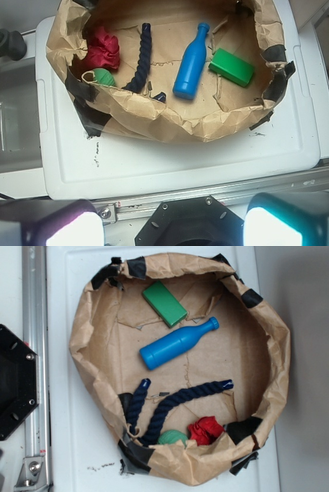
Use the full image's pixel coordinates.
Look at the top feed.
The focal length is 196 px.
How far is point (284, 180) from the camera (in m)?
0.276
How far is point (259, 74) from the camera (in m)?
0.275
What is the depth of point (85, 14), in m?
0.206
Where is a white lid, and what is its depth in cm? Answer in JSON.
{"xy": [183, 163], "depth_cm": 27.9}
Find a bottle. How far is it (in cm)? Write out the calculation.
Position in the image: (190, 63)
Opposite edges: (182, 98), (205, 23)
Size in the image = √((205 − 182)² + (98 − 23)²) = 78 px
Actual size ≈ 11.4 cm
Depth = focal length × actual size ÷ size in the image = 196 × 11.4 ÷ 78 = 28.6 cm
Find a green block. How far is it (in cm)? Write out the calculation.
Position in the image: (231, 66)
Opposite edges: (212, 57), (251, 78)
Size in the image = √((251 − 212)² + (78 − 57)²) = 44 px
Actual size ≈ 6.2 cm
Depth = focal length × actual size ÷ size in the image = 196 × 6.2 ÷ 44 = 27.6 cm
